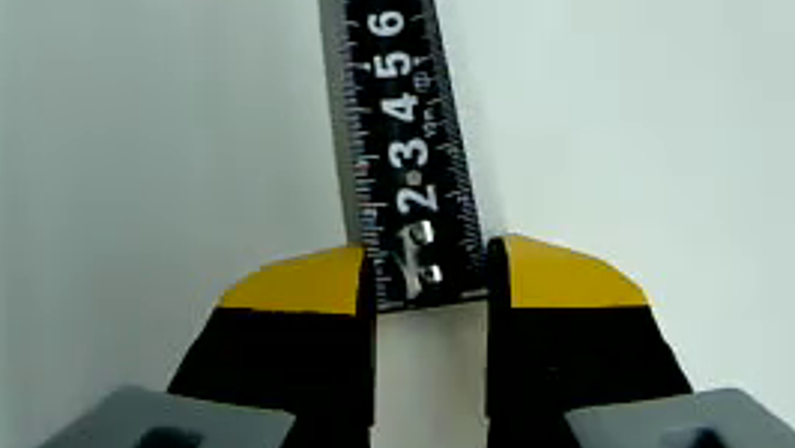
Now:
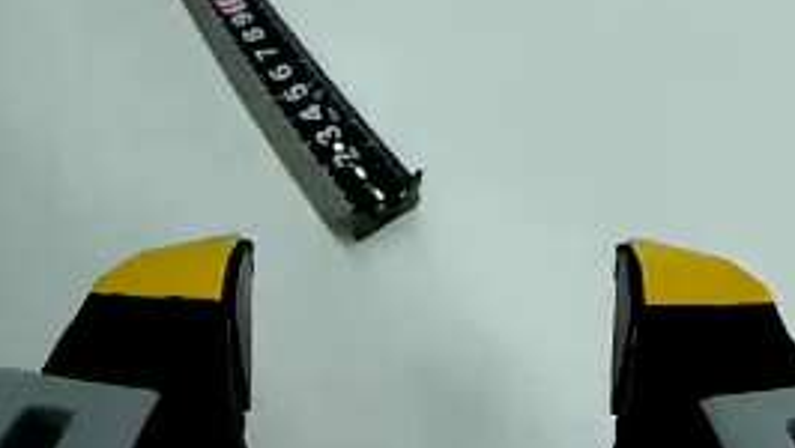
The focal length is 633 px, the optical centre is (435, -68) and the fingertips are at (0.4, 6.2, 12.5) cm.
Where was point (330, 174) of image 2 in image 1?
[380, 221]
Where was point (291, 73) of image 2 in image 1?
[400, 30]
